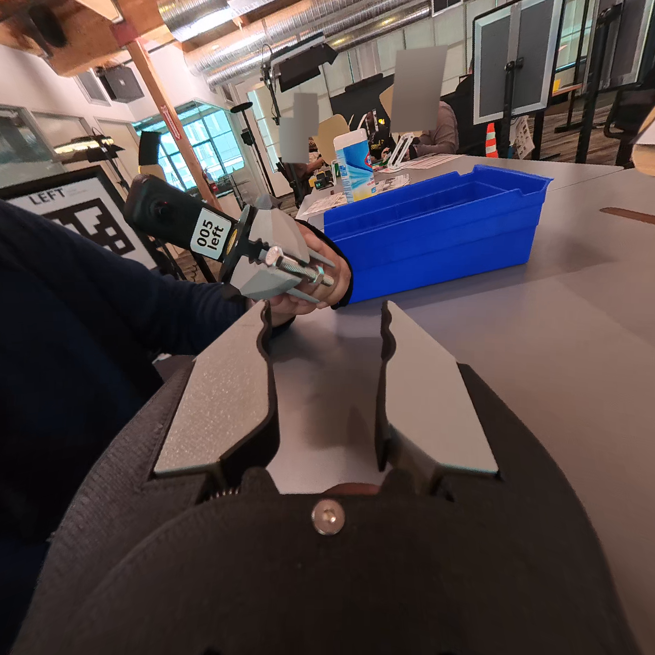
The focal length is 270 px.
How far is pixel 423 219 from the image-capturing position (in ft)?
1.081

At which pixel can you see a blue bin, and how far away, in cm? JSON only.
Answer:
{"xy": [443, 241], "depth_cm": 34.9}

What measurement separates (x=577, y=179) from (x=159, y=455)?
0.820 m

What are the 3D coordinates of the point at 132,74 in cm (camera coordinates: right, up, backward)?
(-309.9, 402.0, -436.1)

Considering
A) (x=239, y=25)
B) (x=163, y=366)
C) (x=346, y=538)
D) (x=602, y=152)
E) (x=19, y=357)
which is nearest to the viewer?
(x=346, y=538)

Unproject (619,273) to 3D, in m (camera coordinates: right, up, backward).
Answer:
(0.319, 0.059, -0.300)

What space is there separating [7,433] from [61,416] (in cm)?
3.9

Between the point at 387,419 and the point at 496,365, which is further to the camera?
the point at 496,365

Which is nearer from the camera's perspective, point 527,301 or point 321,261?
point 321,261

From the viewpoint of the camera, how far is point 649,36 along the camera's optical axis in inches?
23.75

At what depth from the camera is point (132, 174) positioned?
4.318m

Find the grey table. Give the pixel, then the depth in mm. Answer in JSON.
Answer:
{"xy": [531, 354], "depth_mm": 247}

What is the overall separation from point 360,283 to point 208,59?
6.426 metres

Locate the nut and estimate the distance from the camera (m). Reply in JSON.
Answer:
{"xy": [319, 278], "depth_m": 0.152}

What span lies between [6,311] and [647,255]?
2.229 ft

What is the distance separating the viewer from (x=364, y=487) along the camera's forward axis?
19.6cm

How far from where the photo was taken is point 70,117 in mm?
3838

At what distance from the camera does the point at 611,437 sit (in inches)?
6.96

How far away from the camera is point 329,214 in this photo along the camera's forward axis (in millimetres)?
529

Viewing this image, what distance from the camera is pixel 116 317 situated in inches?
14.55

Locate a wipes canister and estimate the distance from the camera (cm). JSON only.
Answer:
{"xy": [354, 166], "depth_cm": 69.7}
